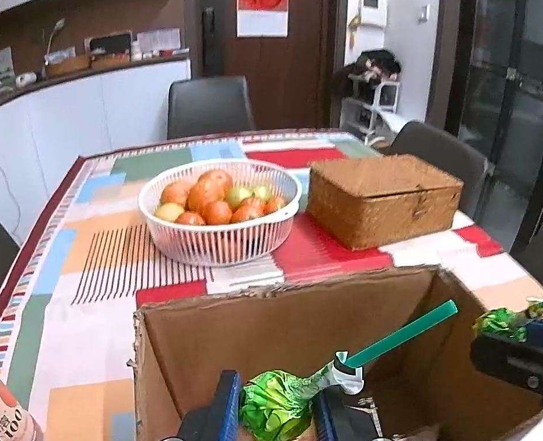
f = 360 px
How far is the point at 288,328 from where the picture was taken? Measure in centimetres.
It's 24.6 centimetres away.
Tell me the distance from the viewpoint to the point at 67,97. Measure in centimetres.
It's roughly 154.8 centimetres from the lens.
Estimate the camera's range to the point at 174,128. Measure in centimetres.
Roughly 151.3 centimetres from the viewpoint.
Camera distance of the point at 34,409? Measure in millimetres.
Somewhere near 276 millimetres.
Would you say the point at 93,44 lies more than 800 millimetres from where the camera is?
Yes.
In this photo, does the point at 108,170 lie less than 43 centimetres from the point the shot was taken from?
No.
